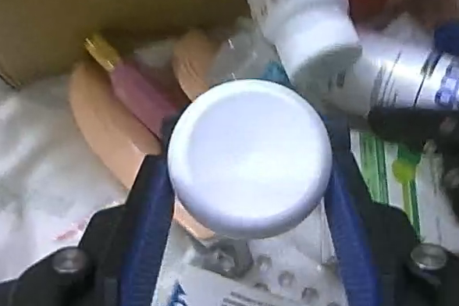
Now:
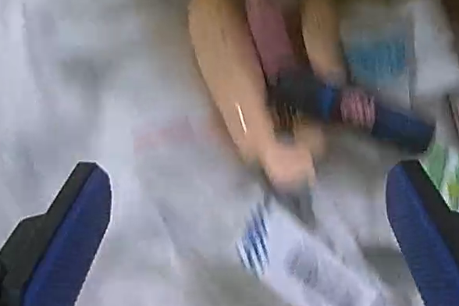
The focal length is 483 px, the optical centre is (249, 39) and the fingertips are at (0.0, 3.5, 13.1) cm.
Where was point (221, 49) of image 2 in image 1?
[105, 130]
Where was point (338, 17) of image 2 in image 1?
[214, 50]
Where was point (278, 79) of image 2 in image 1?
[165, 135]
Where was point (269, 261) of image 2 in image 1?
out of view
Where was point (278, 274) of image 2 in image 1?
out of view
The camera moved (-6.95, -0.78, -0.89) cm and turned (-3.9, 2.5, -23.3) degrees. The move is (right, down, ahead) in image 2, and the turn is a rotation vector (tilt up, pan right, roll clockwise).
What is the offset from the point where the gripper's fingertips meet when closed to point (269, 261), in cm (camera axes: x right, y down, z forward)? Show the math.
Match in image 1: out of view, so can't triangulate
Depth ≈ 16.7 cm
Right of the camera ≈ 0.8 cm
Down from the camera ≈ 8.3 cm
From the fingertips = (right, down, depth) − fingertips = (0.8, 8.3, 16.7) − (0.0, 3.5, 13.1) = (0.8, 4.8, 3.6) cm
Would the fingertips close on that exact spot? no
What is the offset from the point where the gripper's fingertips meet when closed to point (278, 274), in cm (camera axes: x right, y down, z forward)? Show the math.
Match in image 1: out of view, so can't triangulate
Depth ≈ 16.6 cm
Right of the camera ≈ 1.1 cm
Down from the camera ≈ 8.8 cm
From the fingertips = (right, down, depth) − fingertips = (1.1, 8.8, 16.6) − (0.0, 3.5, 13.1) = (1.1, 5.3, 3.5) cm
Would the fingertips close on that exact spot? no
